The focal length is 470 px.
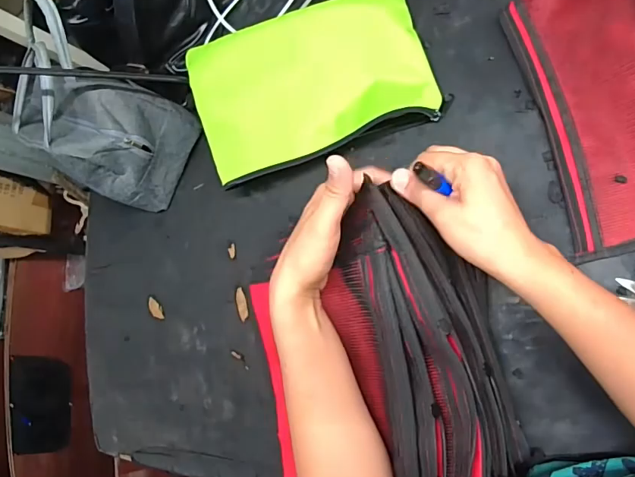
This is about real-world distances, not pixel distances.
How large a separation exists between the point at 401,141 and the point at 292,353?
242 mm

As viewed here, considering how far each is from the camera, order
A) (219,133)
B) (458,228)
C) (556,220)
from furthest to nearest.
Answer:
(219,133) > (556,220) > (458,228)

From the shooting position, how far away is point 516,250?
0.29 meters

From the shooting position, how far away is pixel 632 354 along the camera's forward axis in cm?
24.7

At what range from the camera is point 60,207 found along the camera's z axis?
3.555 feet

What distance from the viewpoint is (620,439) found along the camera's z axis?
323mm

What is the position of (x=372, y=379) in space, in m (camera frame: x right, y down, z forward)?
(0.044, 0.119, 0.382)

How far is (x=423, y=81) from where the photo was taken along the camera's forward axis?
1.459 feet

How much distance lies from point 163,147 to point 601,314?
502mm

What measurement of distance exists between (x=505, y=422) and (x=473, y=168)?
0.21m

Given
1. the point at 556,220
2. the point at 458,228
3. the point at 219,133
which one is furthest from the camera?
the point at 219,133

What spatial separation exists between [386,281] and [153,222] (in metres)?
0.39

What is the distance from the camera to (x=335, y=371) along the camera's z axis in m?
0.36

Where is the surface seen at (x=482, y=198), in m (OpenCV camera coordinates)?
(0.109, -0.027, 0.297)

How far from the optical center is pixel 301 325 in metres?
0.36

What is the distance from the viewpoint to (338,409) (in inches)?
13.76

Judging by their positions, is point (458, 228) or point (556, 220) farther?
point (556, 220)

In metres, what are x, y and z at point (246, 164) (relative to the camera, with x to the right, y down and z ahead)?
(-0.077, -0.078, 0.490)

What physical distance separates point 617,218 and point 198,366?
49.2cm

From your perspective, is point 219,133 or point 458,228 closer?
point 458,228

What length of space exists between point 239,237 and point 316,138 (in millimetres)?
154

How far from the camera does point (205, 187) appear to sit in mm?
580
